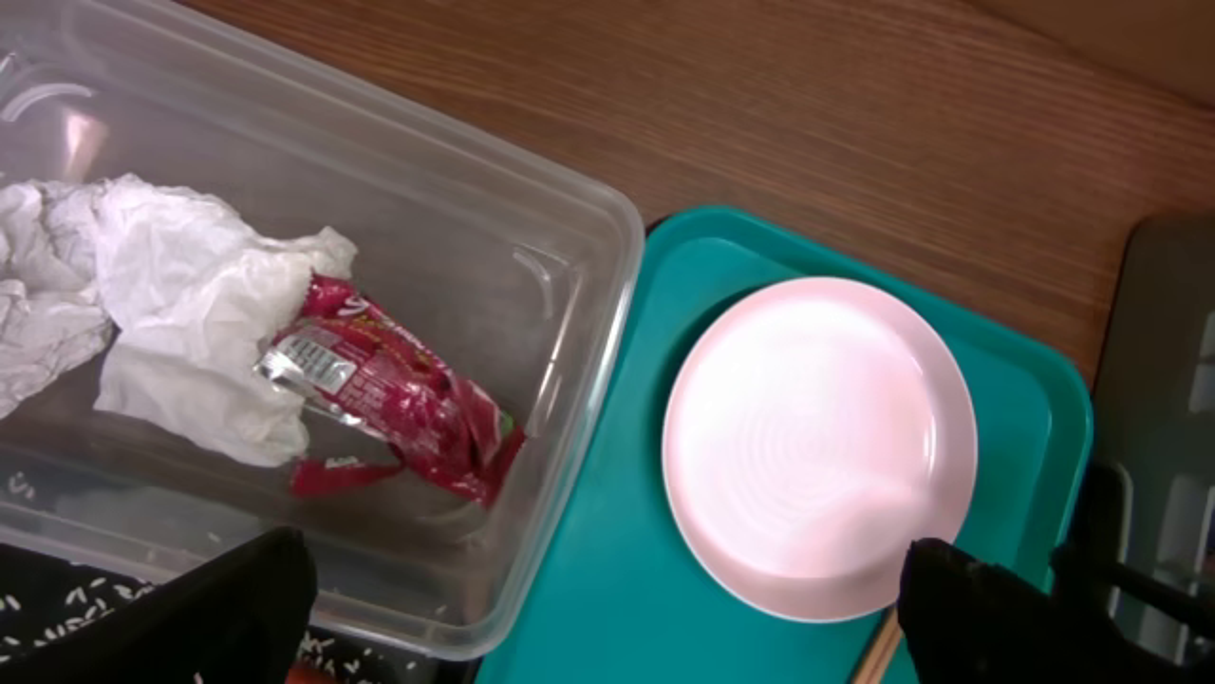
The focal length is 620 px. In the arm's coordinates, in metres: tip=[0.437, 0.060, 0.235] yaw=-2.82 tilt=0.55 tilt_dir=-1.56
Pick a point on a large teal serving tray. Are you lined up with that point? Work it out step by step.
Large teal serving tray: pixel (631, 620)
Spot straight below the gripper: (523, 437)
Error right in the image ≈ 0.060 m
Error up in the image ≈ -0.099 m
Image right, in the arm's axes = (cos(yaw), sin(yaw)) = (cos(-2.82), sin(-2.82)) = (-0.949, -0.316)
Image up, in the arm's axes = (-sin(yaw), cos(yaw)) = (0.316, -0.949)
Move = error right · image right + error up · image up = 0.060 · (-0.949, -0.316) + (-0.099) · (0.316, -0.949) = (-0.088, 0.075) m
New position = tip + move = (0.437, 0.060) + (-0.088, 0.075) = (0.349, 0.135) m
Length of the move = √((-0.088)² + 0.075²) = 0.116 m
Lined up (within 0.02 m)? 0.116 ≥ 0.02, so no
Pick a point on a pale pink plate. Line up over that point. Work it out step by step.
Pale pink plate: pixel (821, 447)
Spot straight below the gripper: (523, 437)
Error right in the image ≈ 0.169 m
Error up in the image ≈ -0.007 m
Image right, in the arm's axes = (cos(yaw), sin(yaw)) = (cos(-2.82), sin(-2.82)) = (-0.949, -0.316)
Image up, in the arm's axes = (-sin(yaw), cos(yaw)) = (0.316, -0.949)
Move = error right · image right + error up · image up = 0.169 · (-0.949, -0.316) + (-0.007) · (0.316, -0.949) = (-0.163, -0.047) m
New position = tip + move = (0.437, 0.060) + (-0.163, -0.047) = (0.274, 0.013) m
Length of the move = √((-0.163)² + (-0.047)²) = 0.170 m
Lined up before the move (within 0.02 m)? 0.170 ≥ 0.02, so no
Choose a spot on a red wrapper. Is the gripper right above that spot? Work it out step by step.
Red wrapper: pixel (344, 358)
Spot straight below the gripper: (523, 437)
Error right in the image ≈ -0.076 m
Error up in the image ≈ 0.037 m
Image right, in the arm's axes = (cos(yaw), sin(yaw)) = (cos(-2.82), sin(-2.82)) = (-0.949, -0.316)
Image up, in the arm's axes = (-sin(yaw), cos(yaw)) = (0.316, -0.949)
Move = error right · image right + error up · image up = -0.076 · (-0.949, -0.316) + 0.037 · (0.316, -0.949) = (0.084, -0.011) m
New position = tip + move = (0.437, 0.060) + (0.084, -0.011) = (0.521, 0.049) m
Length of the move = √(0.084² + (-0.011)²) = 0.085 m
Lined up (within 0.02 m)? 0.085 ≥ 0.02, so no
